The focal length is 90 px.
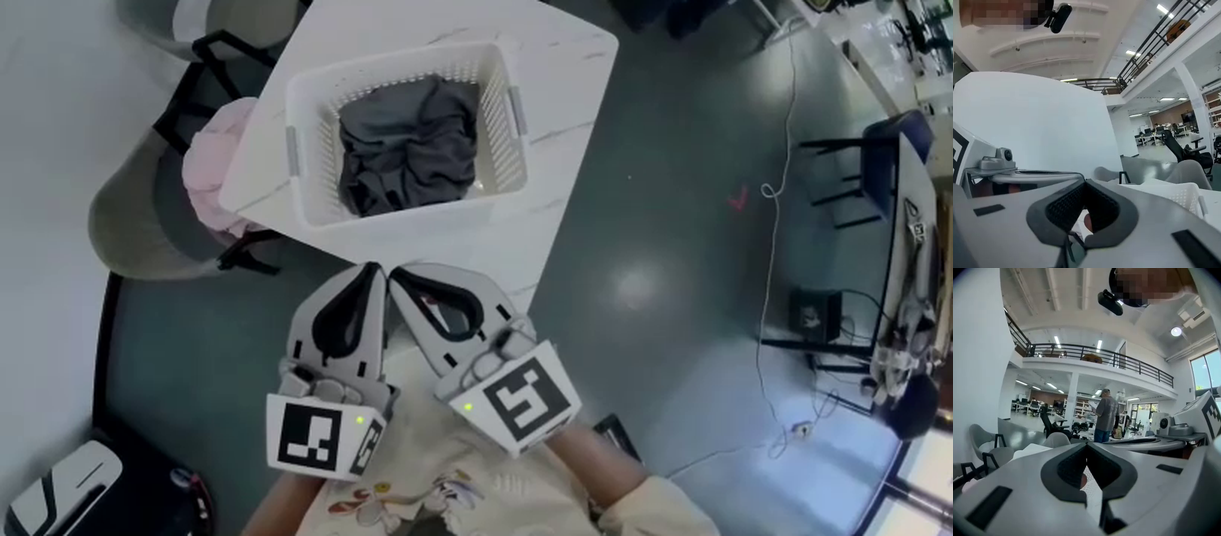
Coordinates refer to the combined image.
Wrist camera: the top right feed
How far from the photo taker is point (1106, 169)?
1405 mm

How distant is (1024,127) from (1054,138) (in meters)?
0.470

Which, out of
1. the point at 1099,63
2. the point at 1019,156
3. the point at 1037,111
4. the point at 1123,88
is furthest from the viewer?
the point at 1099,63

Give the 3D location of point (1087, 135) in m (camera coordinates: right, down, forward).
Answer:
(0.014, 0.024, 1.464)

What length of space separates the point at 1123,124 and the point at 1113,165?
3.759m

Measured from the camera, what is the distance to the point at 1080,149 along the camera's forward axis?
4.520 feet

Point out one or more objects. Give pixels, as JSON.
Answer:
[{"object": "basket", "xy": [1182, 198]}]

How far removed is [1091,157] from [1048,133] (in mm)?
759

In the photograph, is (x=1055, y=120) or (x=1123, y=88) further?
(x=1123, y=88)

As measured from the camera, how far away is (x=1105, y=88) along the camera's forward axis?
4.009 meters

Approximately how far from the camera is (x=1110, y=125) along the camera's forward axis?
1649mm

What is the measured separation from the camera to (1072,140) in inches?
53.84

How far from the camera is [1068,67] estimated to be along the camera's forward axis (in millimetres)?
5126

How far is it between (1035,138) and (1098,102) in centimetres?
124.1

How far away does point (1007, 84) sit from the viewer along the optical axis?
1.188 metres

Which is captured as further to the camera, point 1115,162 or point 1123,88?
point 1123,88

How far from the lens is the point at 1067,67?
5.160m

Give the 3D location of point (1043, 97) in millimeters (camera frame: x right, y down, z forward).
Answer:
(-710, -583, 1348)
